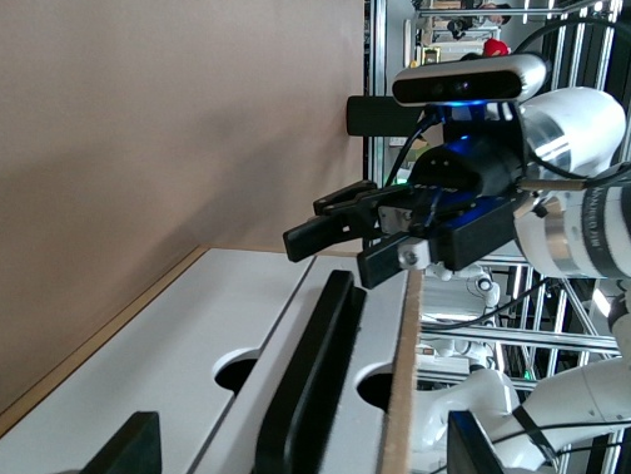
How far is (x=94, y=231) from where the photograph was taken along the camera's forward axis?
324mm

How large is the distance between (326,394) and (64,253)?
17.9 centimetres

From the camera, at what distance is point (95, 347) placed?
12.80 inches

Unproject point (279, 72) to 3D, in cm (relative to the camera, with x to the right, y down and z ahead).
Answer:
(-4.9, -22.7, 67.0)

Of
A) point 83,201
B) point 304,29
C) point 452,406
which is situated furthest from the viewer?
point 452,406

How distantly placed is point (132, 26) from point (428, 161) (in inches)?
9.31

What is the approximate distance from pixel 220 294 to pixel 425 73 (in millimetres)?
232

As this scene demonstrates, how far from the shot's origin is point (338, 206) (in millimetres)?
371

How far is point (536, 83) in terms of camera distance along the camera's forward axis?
0.323 metres

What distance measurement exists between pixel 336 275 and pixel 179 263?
0.579 feet

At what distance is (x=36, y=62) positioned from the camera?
0.881 ft

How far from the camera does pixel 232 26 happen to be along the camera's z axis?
20.05 inches

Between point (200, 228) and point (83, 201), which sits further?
point (200, 228)

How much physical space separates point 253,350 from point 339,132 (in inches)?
34.18

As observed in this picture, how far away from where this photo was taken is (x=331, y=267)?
407 millimetres

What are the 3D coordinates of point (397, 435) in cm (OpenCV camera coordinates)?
(4.0, 9.8, 23.7)

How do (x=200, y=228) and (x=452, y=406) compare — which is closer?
(x=200, y=228)

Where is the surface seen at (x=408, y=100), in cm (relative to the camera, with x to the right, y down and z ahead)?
(7.4, -10.8, 38.3)

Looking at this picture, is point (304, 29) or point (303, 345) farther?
point (304, 29)

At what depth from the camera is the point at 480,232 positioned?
0.303 metres

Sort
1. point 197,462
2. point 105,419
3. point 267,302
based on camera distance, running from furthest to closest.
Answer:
point 267,302 → point 105,419 → point 197,462

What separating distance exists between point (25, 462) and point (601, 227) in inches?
16.67

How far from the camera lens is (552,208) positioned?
421 mm
